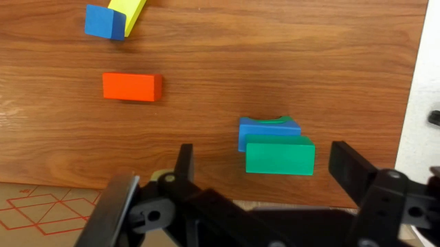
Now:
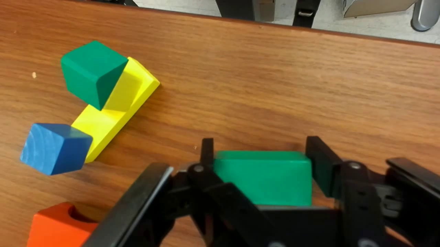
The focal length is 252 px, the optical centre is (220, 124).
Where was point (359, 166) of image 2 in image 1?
on the gripper
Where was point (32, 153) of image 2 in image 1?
[92, 25]
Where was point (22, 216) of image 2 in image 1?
[87, 89]
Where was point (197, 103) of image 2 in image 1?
out of view
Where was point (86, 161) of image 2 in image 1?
[125, 34]
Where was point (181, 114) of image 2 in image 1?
out of view
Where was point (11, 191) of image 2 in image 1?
[71, 74]
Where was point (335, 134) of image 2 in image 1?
out of view
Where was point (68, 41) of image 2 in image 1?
out of view
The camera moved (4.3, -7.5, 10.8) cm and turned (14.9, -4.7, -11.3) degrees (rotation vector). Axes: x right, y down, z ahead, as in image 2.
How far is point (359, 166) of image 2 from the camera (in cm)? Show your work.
Match in image 1: it moves with the camera, so can't triangulate
Depth by eye ≈ 12.7 cm
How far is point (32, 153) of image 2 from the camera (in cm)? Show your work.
Match in image 1: (92, 25)
Lens distortion: small
Without the rotation = (92, 25) rotated by (-14.9, 4.7, 11.3) degrees = (138, 78)
Parallax in x = 138 − 32 = 106 px
Pixels from centre = 138 − 220 = -82 px
Depth = (focal length × move right − pixels from centre × move ahead) / parallax = (252 × 4.3 − (-82) × 10.8) / 106 = (1083.6 − (-885.6)) / 106 = 1969.2 / 106 = 18.6 cm
